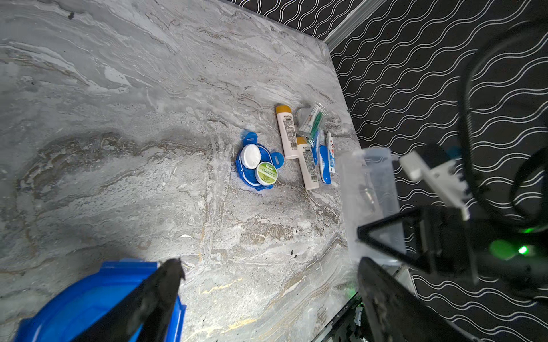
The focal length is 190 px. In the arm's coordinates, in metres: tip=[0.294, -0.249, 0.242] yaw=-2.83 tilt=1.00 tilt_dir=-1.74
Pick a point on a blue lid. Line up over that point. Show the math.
Blue lid: at (71, 312)
Where the gripper would land: (173, 252)
Error right in the image ≈ -0.077 m
Error up in the image ≈ -0.024 m
Image right, in the arm's axes = (cos(yaw), sin(yaw)) = (cos(-2.83), sin(-2.83)) = (-0.952, -0.307)
Image up, in the arm's axes = (-sin(yaw), cos(yaw)) = (0.307, -0.952)
Move = error right * image right + error up * image up = -0.077 * (-0.952, -0.307) + (-0.024) * (0.307, -0.952) = (0.066, 0.046) m
Target = tip + move = (0.294, -0.249) + (0.066, 0.046) = (0.360, -0.203) m
Length of the move = sqrt(0.066^2 + 0.046^2) = 0.080 m
Lined up to begin with (within 0.02 m)? 0.080 >= 0.02, so no
